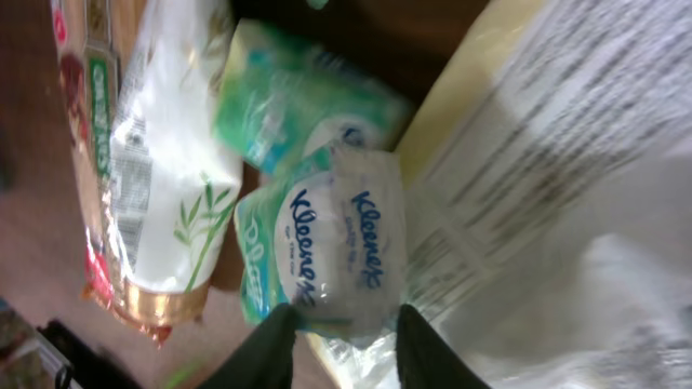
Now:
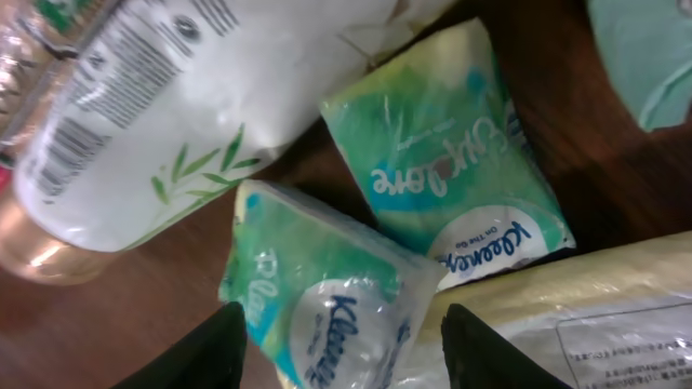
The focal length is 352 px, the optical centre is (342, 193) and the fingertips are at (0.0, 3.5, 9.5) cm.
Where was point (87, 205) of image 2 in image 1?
[151, 264]
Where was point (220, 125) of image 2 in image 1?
[190, 180]
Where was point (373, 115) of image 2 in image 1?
[228, 117]
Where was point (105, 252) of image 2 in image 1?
[179, 293]
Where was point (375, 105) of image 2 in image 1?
[226, 111]
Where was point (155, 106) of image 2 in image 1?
[152, 189]
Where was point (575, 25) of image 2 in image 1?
out of view
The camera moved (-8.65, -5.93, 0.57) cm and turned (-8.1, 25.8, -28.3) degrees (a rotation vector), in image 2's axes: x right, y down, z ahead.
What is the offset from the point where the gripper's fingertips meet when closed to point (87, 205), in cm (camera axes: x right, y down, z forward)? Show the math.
Same point in image 1: (151, 264)
Lens distortion: small
With the camera's turn undone = (151, 264) rotated by (8.1, -25.8, 28.3) degrees = (-146, 35)
Parallax in x = -146 - 87 = -233 px
Pixels from centre = -146 - 342 = -488 px
Depth = (focal length * move right - pixels from centre * move ahead) / parallax = (352 * (-8.65) - (-488) * 0.57) / (-233) = (-3044.8 - (-278.16)) / (-233) = -2766.64 / (-233) = 11.9 cm
Right of the camera ≈ -8.8 cm
Down from the camera ≈ 0.4 cm
Offset = (right, down, depth) - fingertips = (-8.8, 0.4, 11.9) - (0.0, 3.5, 9.5) = (-8.8, -3.1, 2.4) cm
Would closing now pinch that exact spot? no
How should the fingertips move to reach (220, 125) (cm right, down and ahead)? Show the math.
Same point in image 1: (190, 180)
Lens distortion: small
With the camera's turn undone = (190, 180) rotated by (8.1, -25.8, 28.3) degrees = (-13, -36)
Parallax in x = -13 - 220 = -233 px
Pixels from centre = -13 - 342 = -355 px
Depth = (focal length * move right - pixels from centre * move ahead) / parallax = (352 * (-8.65) - (-355) * 0.57) / (-233) = (-3044.8 - (-202.35)) / (-233) = -2842.45 / (-233) = 12.2 cm
Right of the camera = (x - centre x) * depth / focal length = (220 - 342) * 12.2 / 352 = -4.2 cm
Down from the camera = (y - centre y) * depth / focal length = (125 - 193) * 12.2 / 352 = -2.4 cm
Offset = (right, down, depth) - fingertips = (-4.2, -2.4, 12.2) - (0.0, 3.5, 9.5) = (-4.2, -5.9, 2.7) cm
Would closing now pinch that exact spot? no
